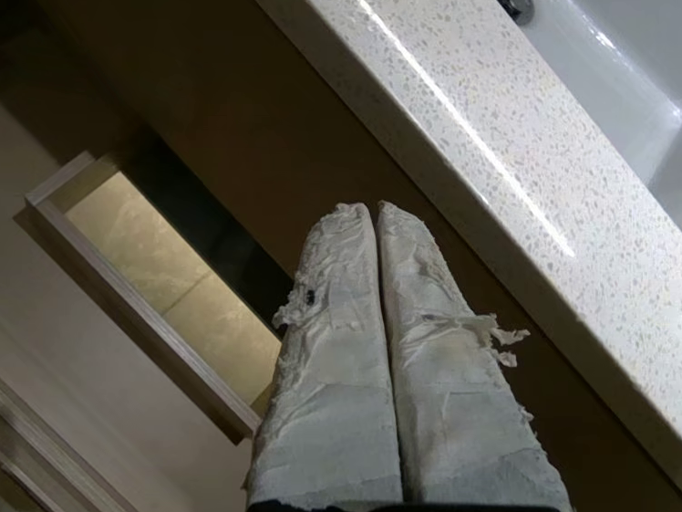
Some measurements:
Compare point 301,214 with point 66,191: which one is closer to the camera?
Point 301,214.
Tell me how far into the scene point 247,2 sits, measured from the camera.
400 millimeters.
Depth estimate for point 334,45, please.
368 millimeters.
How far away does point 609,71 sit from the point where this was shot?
698 millimeters.
